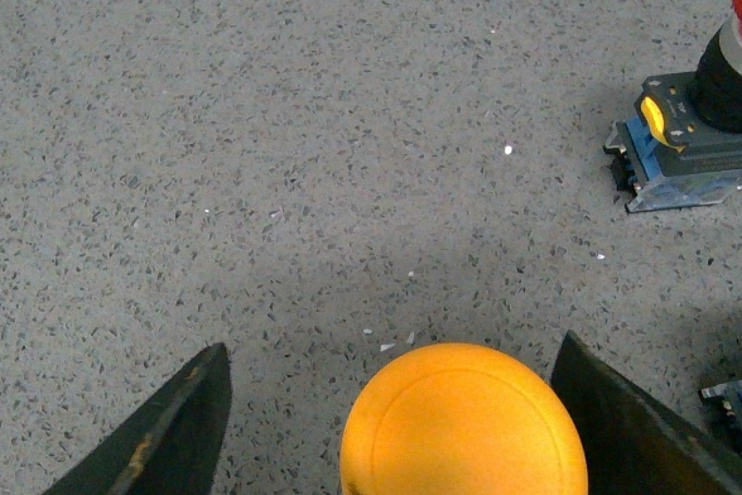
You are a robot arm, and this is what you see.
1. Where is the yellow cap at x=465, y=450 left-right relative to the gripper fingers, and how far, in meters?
right by 0.009
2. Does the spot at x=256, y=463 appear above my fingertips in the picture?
no
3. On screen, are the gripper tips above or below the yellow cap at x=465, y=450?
above
